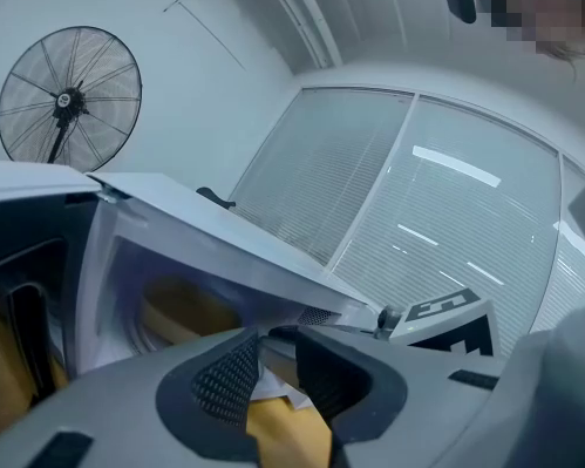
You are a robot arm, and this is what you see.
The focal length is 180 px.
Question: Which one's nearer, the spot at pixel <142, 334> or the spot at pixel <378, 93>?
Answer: the spot at pixel <142, 334>

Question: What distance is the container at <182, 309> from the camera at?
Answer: 22.1 centimeters

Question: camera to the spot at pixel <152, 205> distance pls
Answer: 9.4 centimeters

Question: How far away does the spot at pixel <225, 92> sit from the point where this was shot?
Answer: 118.5 centimeters

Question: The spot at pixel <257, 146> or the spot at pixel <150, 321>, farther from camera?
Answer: the spot at pixel <257, 146>

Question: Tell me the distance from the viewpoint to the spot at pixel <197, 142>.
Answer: 118.9 centimeters

